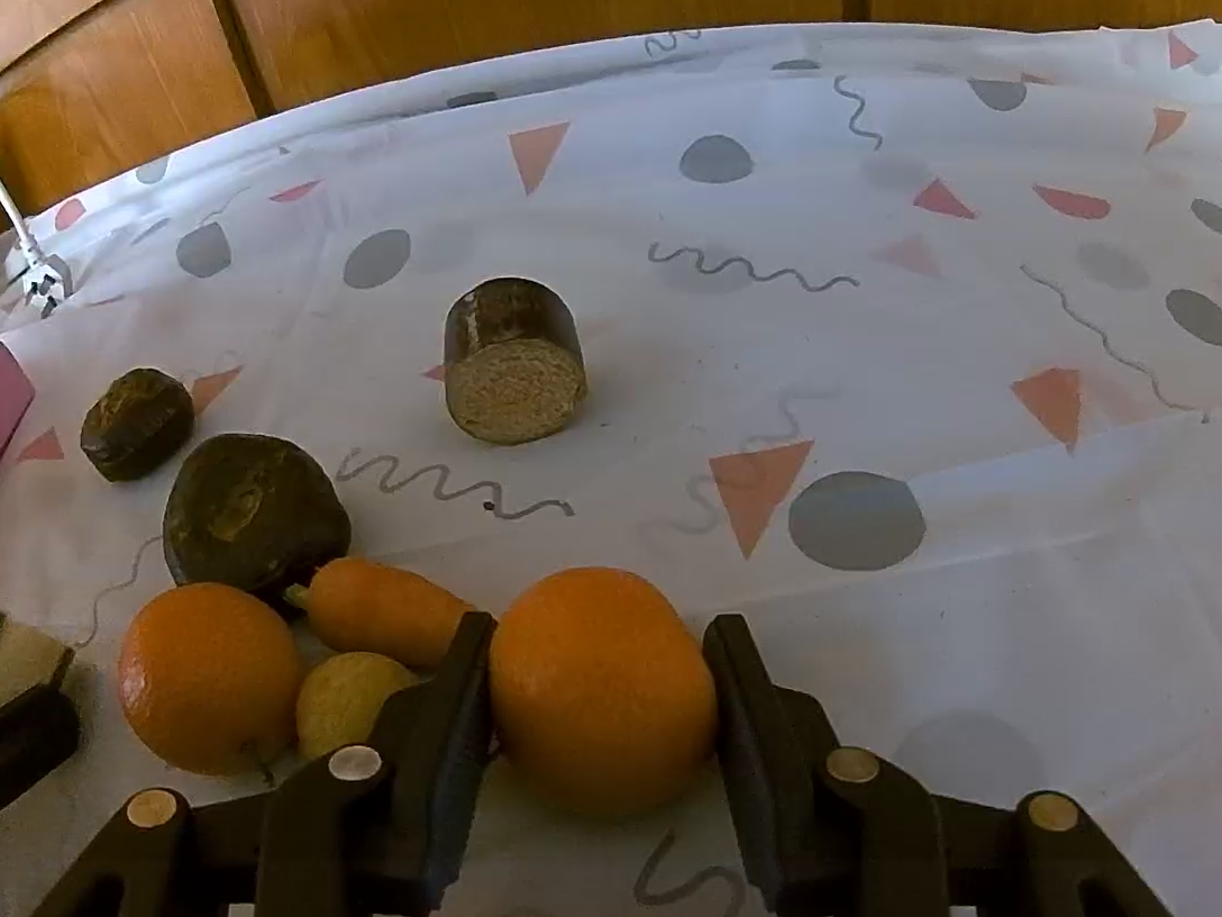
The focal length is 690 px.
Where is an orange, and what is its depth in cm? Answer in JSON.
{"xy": [601, 681], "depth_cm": 9.4}
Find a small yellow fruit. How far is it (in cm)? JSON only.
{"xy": [345, 691], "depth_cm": 10.7}
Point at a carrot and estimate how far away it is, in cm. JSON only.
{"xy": [364, 605], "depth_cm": 12.6}
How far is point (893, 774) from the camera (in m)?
0.073
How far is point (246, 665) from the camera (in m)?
0.106
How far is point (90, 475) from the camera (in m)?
0.194
